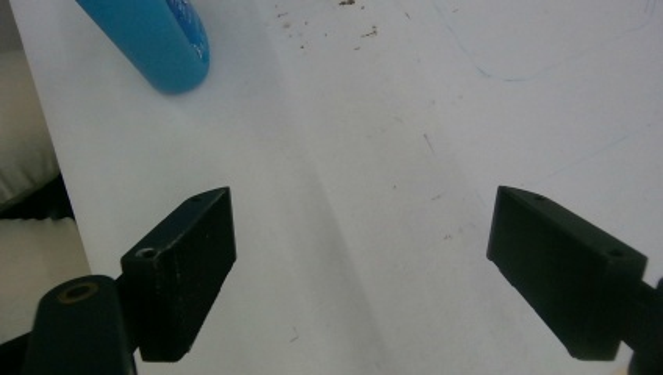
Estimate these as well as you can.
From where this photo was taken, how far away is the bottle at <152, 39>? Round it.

Somewhere near 19 cm.

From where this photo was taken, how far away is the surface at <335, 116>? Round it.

Somewhere near 24 cm.

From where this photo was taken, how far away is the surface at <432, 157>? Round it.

Somewhere near 24 cm.

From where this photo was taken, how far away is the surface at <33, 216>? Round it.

Somewhere near 44 cm.

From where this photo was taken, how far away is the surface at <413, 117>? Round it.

Somewhere near 24 cm.

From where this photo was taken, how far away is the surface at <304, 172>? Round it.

Somewhere near 23 cm.

